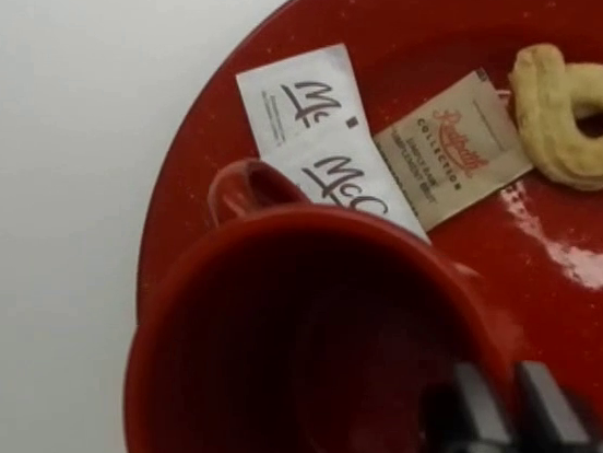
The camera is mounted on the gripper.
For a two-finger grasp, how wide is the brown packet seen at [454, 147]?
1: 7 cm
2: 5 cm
2
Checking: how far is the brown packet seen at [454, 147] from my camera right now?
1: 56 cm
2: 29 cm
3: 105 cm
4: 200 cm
2
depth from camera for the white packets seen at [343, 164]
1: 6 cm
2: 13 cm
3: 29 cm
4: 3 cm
3
